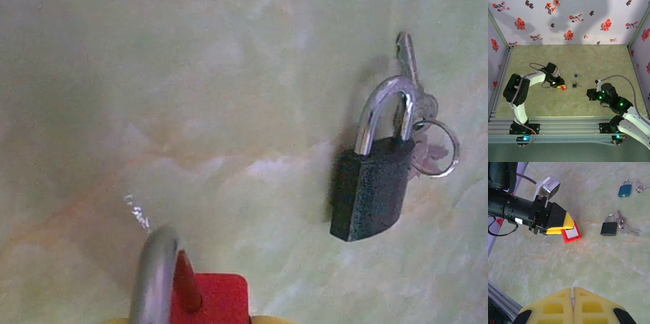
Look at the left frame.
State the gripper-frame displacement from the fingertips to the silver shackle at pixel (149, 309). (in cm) 0.6 centimetres to the left, then 2.3 centimetres up, then 2.1 centimetres back
